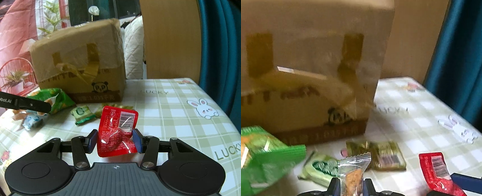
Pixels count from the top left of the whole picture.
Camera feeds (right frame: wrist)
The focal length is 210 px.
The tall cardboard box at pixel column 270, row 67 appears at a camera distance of 7.8 in.
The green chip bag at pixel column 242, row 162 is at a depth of 5.9 in.
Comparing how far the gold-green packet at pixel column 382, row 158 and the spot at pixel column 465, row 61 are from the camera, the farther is the spot at pixel column 465, row 61.
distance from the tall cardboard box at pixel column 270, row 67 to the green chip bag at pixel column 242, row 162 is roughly 3.8 in
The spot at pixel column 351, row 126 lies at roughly 12.6 in from the camera.
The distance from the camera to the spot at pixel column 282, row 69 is 8.1 in.
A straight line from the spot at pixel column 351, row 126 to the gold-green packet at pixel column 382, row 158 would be 2.7 in long.
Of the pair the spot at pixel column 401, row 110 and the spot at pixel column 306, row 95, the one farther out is the spot at pixel column 401, row 110.
